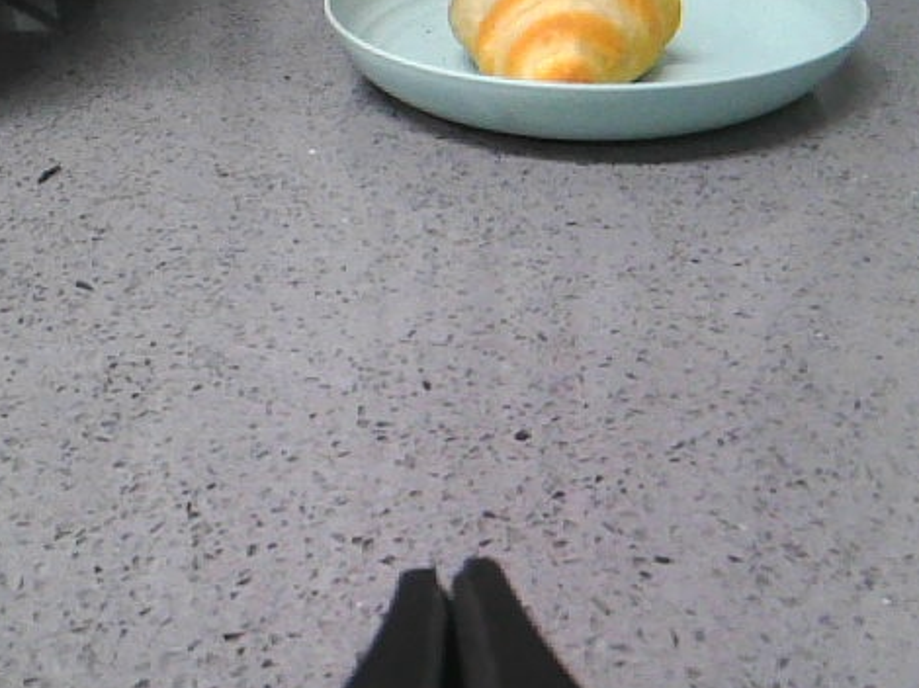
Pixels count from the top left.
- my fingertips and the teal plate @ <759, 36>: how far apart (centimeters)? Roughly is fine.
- around 34 centimeters
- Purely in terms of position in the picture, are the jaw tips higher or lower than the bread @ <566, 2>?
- lower
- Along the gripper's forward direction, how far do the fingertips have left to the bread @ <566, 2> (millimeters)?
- around 248 millimeters
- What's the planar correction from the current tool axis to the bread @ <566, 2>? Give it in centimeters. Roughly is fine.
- right by 4 centimeters, then up by 7 centimeters
